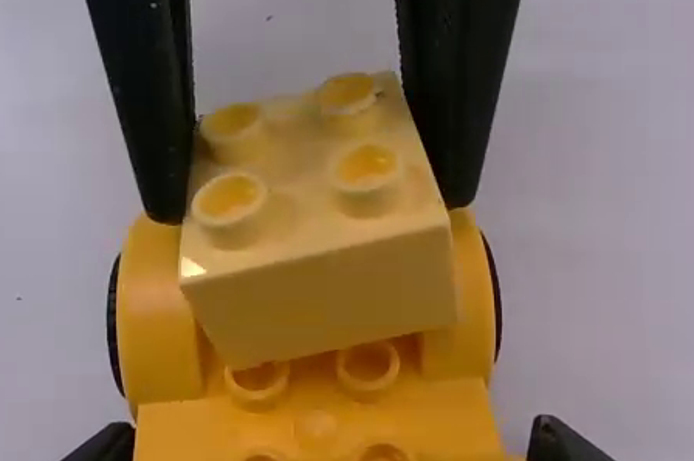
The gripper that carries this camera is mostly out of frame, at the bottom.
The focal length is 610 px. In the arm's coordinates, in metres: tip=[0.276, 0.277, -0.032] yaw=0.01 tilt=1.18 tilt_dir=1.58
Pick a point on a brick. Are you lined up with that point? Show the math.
Brick: at (315, 228)
Where the gripper would land if lowered straight down: (333, 455)
Offset right in the image ≈ -0.001 m
Offset up in the image ≈ 0.013 m
Image right, in the arm's axes = (cos(yaw), sin(yaw)) = (cos(0.01), sin(0.01)) = (1.000, 0.010)
Image up, in the arm's axes = (-sin(yaw), cos(yaw)) = (-0.010, 1.000)
Move = offset right × image right + offset up × image up = -0.001 × (1.000, 0.010) + 0.013 × (-0.010, 1.000) = (-0.001, 0.013) m
New position = tip + move = (0.276, 0.277) + (-0.001, 0.013) = (0.275, 0.290) m
Length of the move = √((-0.001)² + 0.013²) = 0.013 m
Lined up (within 0.02 m)? 0.013 < 0.02, so yes
